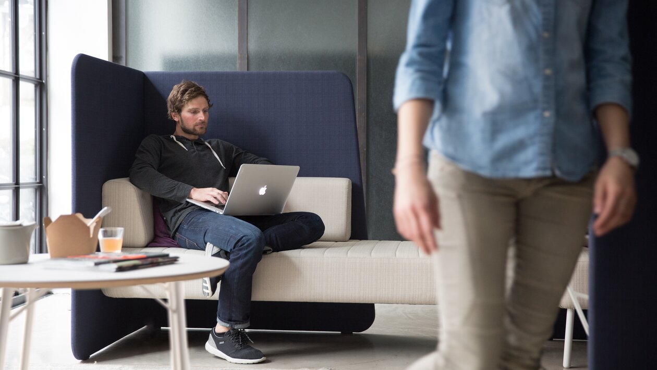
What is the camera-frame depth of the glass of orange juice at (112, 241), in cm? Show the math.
Opposite edges: (98, 239), (123, 239)
Real size parallel to the image plane ≈ 11.0 cm
Size in pixels = 123 - 98 = 25 px
Focal length ≈ 1470 px
Distance = focal length × real size / size in pixels = 1470 × 11.0 / 25 = 646.8 cm
